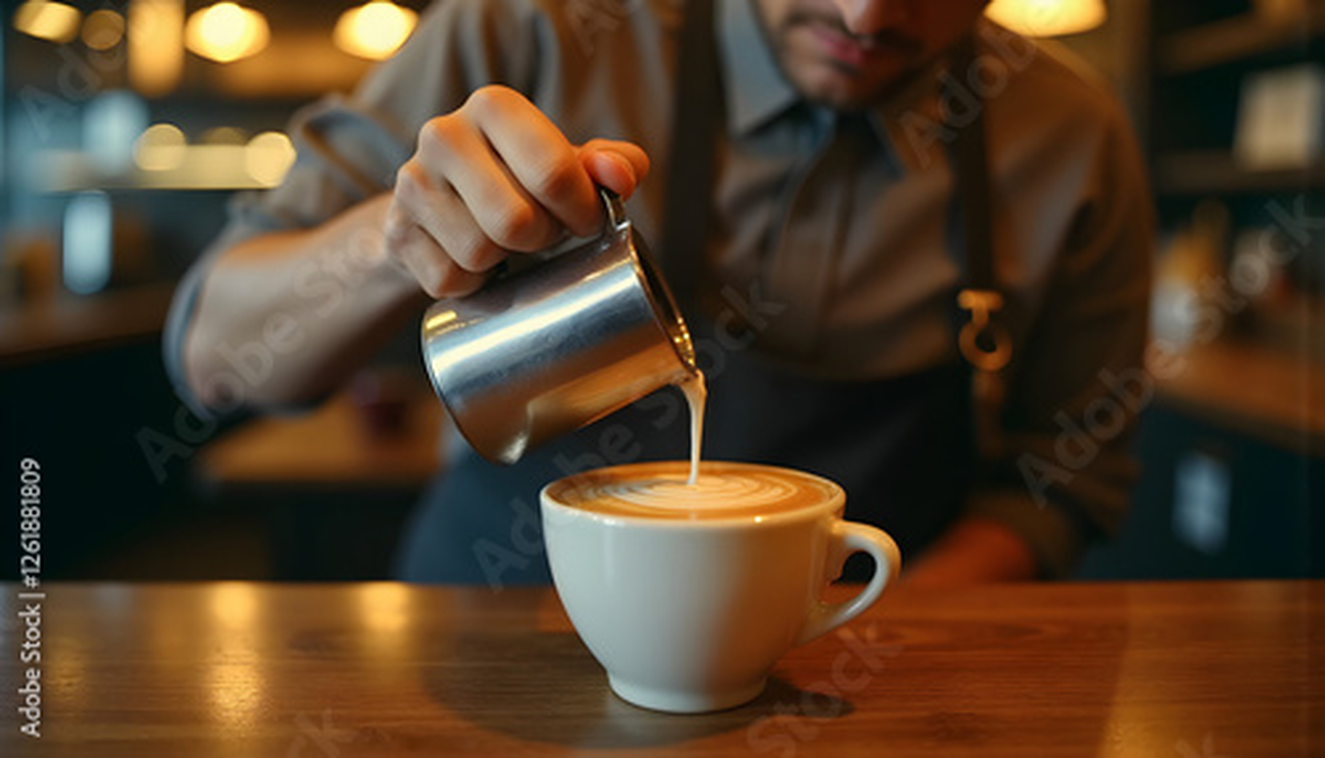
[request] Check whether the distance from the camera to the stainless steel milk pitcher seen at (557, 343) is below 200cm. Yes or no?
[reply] yes
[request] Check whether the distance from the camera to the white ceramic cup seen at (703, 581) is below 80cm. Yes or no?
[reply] yes
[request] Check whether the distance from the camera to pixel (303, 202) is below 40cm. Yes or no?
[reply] no
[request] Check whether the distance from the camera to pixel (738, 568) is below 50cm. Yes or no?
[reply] no
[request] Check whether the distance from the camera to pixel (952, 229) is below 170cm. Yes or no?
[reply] yes
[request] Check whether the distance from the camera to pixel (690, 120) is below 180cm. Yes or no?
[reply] yes
